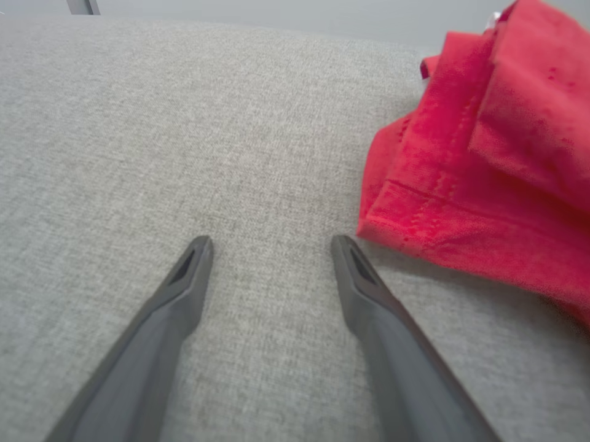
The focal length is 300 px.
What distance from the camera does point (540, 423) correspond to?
0.238 feet

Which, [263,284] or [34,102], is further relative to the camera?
[34,102]

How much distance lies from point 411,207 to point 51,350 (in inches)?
3.92

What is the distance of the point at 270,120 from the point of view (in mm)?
135

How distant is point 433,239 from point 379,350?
32 millimetres

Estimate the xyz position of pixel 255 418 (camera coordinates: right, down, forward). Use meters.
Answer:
(-0.009, 0.044, 0.066)

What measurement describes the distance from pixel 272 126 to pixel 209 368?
0.099 m

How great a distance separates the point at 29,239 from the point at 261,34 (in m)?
0.191

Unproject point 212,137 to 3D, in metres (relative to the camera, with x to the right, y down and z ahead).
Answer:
(-0.034, -0.035, 0.124)

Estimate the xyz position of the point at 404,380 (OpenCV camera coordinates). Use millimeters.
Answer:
(21, 31, 62)

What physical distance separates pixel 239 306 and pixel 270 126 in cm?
8.3

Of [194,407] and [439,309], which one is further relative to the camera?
[439,309]

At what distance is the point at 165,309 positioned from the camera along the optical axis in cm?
6.9

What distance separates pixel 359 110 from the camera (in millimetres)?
147

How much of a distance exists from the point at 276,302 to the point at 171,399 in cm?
3.4

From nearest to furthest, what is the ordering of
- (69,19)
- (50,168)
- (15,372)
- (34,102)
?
1. (15,372)
2. (50,168)
3. (34,102)
4. (69,19)

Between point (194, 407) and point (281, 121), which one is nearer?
point (194, 407)

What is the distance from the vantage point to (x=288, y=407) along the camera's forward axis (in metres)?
0.068

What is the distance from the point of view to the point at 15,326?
0.233ft

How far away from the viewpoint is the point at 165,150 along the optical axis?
11.6cm

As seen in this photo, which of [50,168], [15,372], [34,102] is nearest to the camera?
[15,372]

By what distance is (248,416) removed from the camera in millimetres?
66

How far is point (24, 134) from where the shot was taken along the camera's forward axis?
0.116 meters
